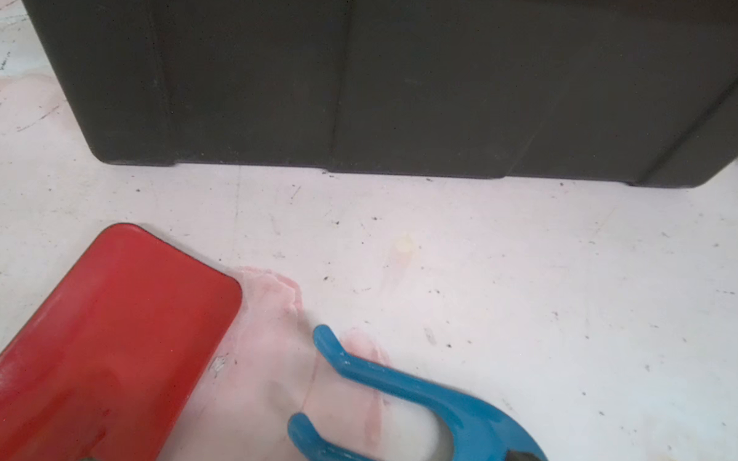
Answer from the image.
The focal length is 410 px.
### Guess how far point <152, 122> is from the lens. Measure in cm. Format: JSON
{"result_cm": 17.2}

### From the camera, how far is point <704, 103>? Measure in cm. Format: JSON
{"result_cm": 21.1}

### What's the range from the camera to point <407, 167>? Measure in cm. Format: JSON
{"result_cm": 22.0}

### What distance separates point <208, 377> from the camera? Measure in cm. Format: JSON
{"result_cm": 14.5}

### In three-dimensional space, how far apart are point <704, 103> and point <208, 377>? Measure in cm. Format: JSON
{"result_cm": 24.0}

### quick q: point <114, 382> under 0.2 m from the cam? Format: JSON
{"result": true}

